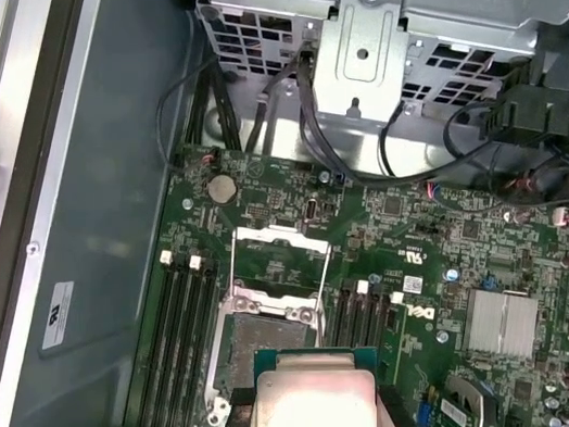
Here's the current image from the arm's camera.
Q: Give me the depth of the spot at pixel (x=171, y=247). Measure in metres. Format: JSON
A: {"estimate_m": 0.311}
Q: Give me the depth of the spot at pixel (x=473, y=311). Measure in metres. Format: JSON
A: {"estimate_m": 0.290}
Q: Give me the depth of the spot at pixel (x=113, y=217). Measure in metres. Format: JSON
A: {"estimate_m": 0.236}
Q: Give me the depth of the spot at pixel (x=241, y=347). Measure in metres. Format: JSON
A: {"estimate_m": 0.298}
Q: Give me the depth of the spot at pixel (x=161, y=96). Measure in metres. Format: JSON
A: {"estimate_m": 0.283}
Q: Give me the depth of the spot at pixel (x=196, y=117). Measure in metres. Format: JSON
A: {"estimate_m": 0.338}
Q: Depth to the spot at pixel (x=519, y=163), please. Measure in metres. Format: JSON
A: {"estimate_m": 0.312}
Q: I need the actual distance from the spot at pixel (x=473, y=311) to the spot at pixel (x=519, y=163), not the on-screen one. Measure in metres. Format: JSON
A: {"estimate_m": 0.114}
